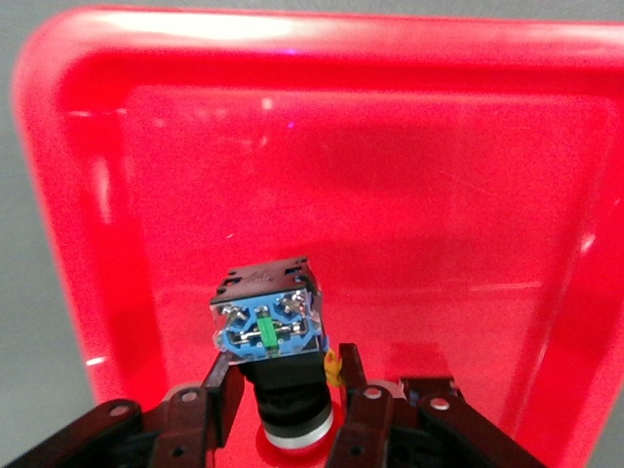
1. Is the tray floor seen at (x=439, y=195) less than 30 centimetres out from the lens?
yes
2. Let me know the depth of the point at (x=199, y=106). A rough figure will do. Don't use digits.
sixteen centimetres
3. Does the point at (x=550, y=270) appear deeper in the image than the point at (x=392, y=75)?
yes
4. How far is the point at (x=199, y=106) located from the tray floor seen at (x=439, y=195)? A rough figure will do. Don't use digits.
eleven centimetres
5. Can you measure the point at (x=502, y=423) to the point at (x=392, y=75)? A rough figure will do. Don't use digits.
twenty-two centimetres
